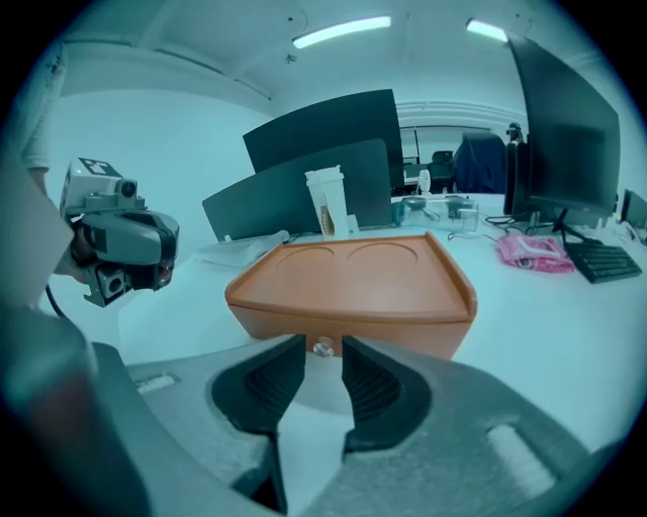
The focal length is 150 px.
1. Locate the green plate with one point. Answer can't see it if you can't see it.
can't see it
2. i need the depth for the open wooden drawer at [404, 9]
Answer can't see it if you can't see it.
can't see it
3. What's the camera depth reading for the drawer at [403, 328]? Answer can't see it if you can't see it.
10.5 cm.
